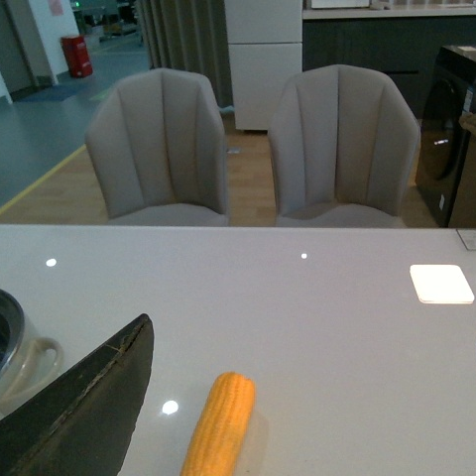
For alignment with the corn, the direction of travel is left.
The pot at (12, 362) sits 37.3 cm from the gripper's fingertips.
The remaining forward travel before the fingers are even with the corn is 16.6 cm.
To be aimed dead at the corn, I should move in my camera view down.
